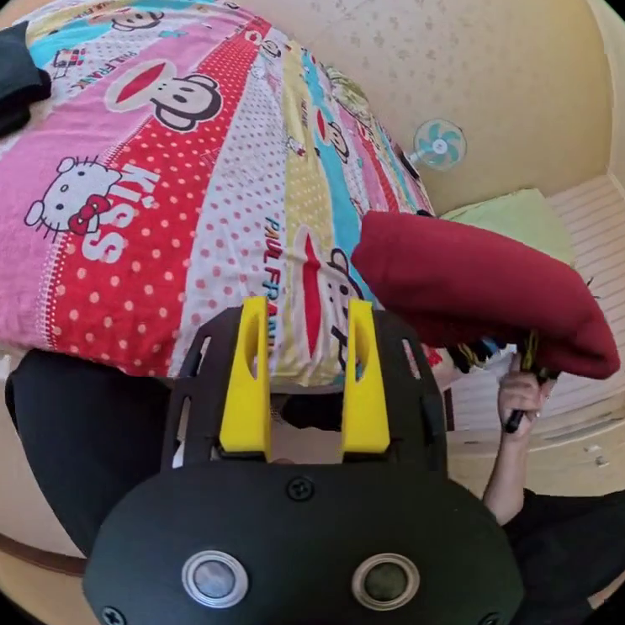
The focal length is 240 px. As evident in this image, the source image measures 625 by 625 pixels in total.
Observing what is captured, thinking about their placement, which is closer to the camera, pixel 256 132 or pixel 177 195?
pixel 177 195

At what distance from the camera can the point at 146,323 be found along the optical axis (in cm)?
17.4

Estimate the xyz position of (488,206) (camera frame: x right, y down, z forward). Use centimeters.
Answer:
(189.4, -111.8, 197.4)

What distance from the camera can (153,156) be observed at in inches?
7.73

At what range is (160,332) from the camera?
0.183 metres

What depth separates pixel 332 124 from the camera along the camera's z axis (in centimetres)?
66.2

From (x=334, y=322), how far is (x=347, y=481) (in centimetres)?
29.8

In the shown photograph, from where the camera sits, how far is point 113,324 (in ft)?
0.507

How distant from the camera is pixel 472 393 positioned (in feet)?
7.503

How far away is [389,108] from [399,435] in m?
2.030

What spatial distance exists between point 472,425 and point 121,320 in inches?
128.11

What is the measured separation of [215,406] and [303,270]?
0.269 metres

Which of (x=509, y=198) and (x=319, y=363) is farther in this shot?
(x=509, y=198)

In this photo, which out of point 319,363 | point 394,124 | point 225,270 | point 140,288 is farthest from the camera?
point 394,124

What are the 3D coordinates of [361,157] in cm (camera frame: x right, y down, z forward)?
(18.1, -56.8, 75.2)

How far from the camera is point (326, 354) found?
12.85 inches

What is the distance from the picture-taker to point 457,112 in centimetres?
121.4

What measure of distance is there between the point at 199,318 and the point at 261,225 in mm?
149

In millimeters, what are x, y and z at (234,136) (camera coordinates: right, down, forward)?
(-126, -280, 304)

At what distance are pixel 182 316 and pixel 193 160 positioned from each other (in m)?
0.203

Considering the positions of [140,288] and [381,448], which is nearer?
[381,448]

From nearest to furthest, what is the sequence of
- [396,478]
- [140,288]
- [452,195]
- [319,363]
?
1. [396,478]
2. [140,288]
3. [319,363]
4. [452,195]

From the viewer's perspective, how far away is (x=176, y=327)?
7.56 inches
